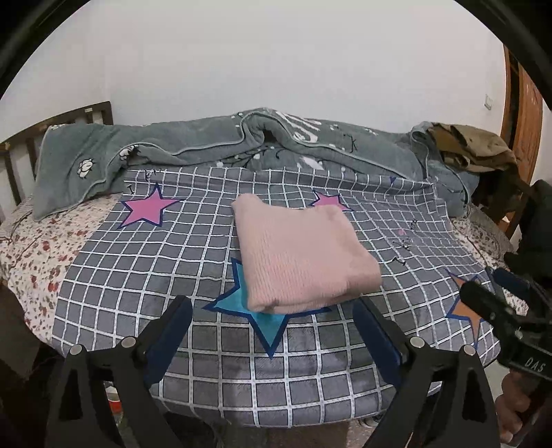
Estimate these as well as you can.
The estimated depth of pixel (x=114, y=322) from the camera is 234 mm.
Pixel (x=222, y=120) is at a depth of 618 mm.
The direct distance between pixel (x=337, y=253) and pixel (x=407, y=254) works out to 209 mm.
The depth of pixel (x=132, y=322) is 242 mm.
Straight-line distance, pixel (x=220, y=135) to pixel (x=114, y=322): 569 mm.
